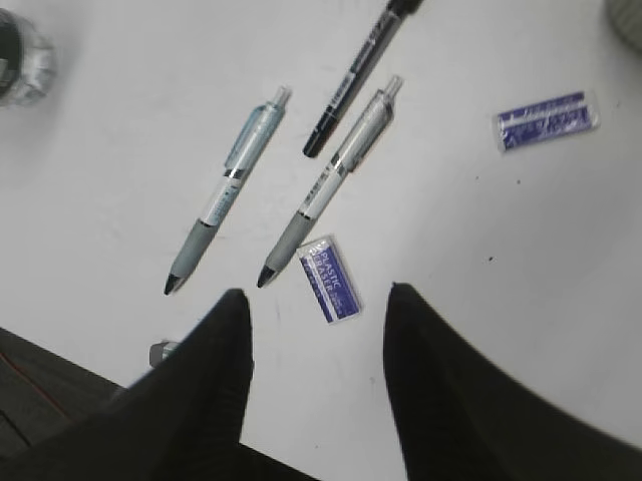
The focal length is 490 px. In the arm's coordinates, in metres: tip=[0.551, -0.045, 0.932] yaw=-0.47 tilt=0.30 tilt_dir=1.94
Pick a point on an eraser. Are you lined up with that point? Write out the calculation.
Eraser: pixel (319, 258)
Going straight down, the gripper lands at: (376, 204)
Offset right in the picture ≈ -0.030 m
Offset up in the picture ≈ -0.031 m
Picture right, in the arm's axes = (cos(yaw), sin(yaw)) = (cos(-0.47), sin(-0.47)) = (0.892, -0.453)
Picture up, in the arm's axes = (-sin(yaw), cos(yaw)) = (0.453, 0.892)
Move = offset right × picture right + offset up × picture up = -0.030 × (0.892, -0.453) + (-0.031) × (0.453, 0.892) = (-0.041, -0.014) m
Goal = tip + move = (0.551, -0.045) + (-0.041, -0.014) = (0.510, -0.059) m
Distance to move = √((-0.041)² + (-0.014)²) = 0.043 m
Lined up (within 0.02 m)? 0.043 ≥ 0.02, so no
